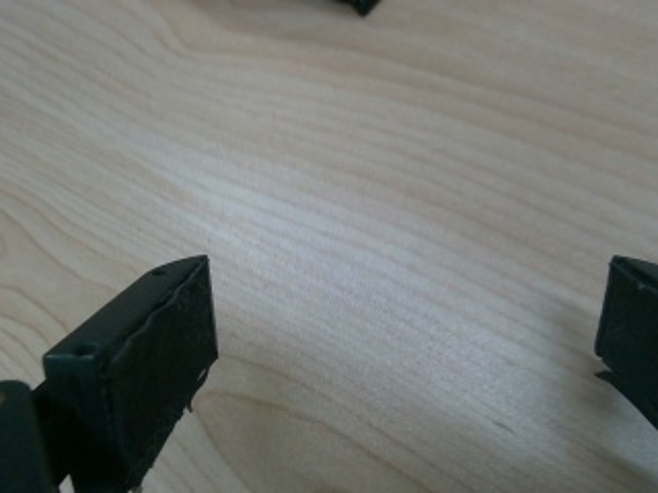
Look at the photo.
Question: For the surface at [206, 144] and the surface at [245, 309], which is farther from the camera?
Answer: surface at [206, 144]

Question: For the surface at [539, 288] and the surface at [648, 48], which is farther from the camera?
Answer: surface at [648, 48]

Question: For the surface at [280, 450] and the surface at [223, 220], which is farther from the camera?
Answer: surface at [223, 220]

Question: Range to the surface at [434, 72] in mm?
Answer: 143

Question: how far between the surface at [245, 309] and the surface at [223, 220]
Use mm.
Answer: 28

